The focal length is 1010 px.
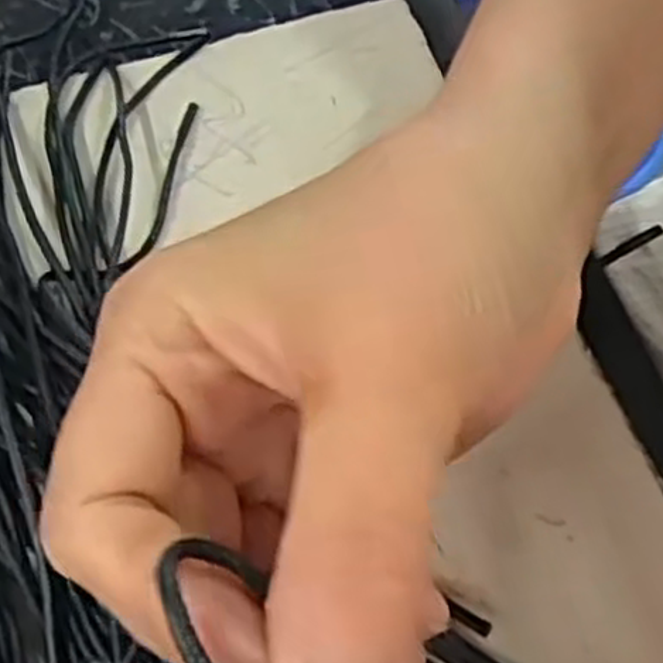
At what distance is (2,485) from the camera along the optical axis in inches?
10.18

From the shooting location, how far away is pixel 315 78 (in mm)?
334

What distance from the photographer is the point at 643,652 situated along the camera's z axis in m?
0.241

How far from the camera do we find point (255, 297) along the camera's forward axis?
16.9 cm

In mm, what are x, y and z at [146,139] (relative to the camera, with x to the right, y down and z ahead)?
(-61, -63, 323)

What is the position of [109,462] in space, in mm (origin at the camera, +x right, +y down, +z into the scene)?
(-34, 20, 161)

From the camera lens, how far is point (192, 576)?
0.153 metres

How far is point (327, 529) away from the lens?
0.146 m

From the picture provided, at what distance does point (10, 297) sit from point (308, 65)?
0.127 meters

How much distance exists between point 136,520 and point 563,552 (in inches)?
5.09

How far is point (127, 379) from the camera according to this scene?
166 mm

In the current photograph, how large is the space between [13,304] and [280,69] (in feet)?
0.395

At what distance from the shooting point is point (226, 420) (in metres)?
0.177

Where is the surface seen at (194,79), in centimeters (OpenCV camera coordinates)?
(-4.7, -8.6, 33.4)

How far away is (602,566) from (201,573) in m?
0.130

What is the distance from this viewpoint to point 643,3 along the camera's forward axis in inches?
9.47

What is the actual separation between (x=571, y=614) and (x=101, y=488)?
13.2 cm
